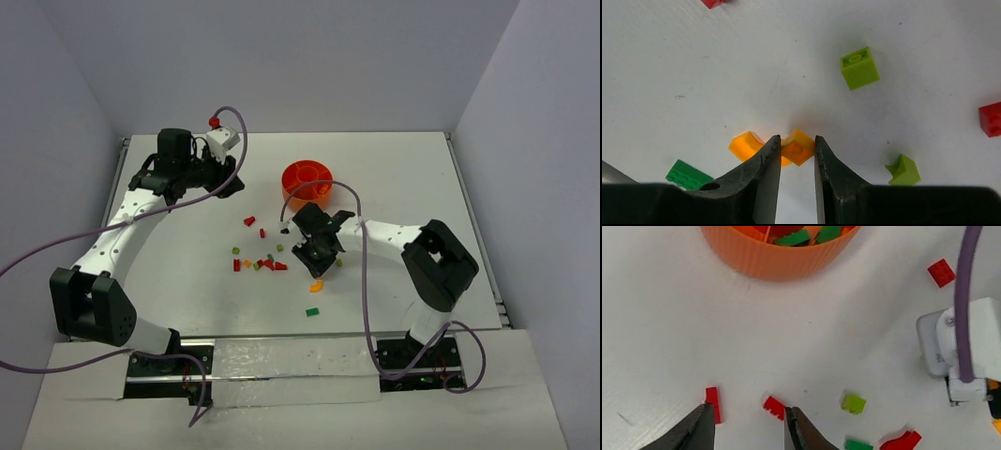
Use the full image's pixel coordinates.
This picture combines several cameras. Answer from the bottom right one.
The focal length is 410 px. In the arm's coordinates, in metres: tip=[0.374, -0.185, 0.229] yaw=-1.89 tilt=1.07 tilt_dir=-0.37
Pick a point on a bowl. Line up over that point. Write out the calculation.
Bowl: pixel (744, 248)
Where the gripper would land: (733, 431)
Error right in the picture ≈ 0.003 m
Error up in the picture ≈ 0.134 m
Picture right, in the arm's axes = (cos(yaw), sin(yaw)) = (cos(-1.89), sin(-1.89)) = (-0.314, -0.949)
Picture up, in the arm's axes = (-sin(yaw), cos(yaw)) = (0.949, -0.314)
Move = error right × picture right + error up × picture up = 0.003 × (-0.314, -0.949) + 0.134 × (0.949, -0.314) = (0.126, -0.045) m
New position = tip + move = (0.374, -0.185) + (0.126, -0.045) = (0.500, -0.230) m
Length of the move = √(0.126² + (-0.045)²) = 0.134 m
Lined up to begin with (within 0.02 m)? 0.134 ≥ 0.02, so no
